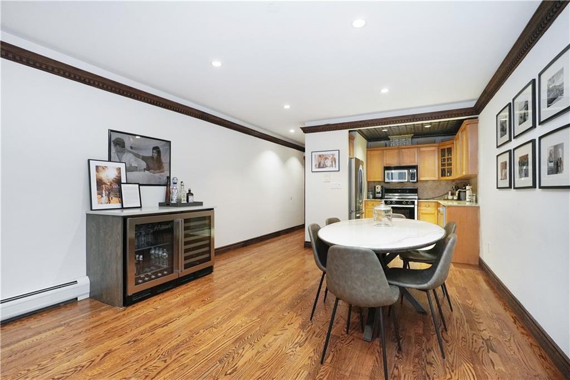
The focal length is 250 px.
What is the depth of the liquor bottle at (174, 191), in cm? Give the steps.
Endpoints: (174, 176), (174, 203)
Actual size ~ 34.9 cm
Size in the image = 203 - 176 = 27 px
Distance from the camera = focal length * actual size / size in the image = 250 * 34.9 / 27 = 323.1 cm
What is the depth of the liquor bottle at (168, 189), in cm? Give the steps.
Endpoints: (168, 175), (167, 203)
Actual size ~ 36.3 cm
Size in the image = sqrt((168 - 167)**2 + (203 - 175)**2) = 28 px
Distance from the camera = focal length * actual size / size in the image = 250 * 36.3 / 28 = 324.1 cm
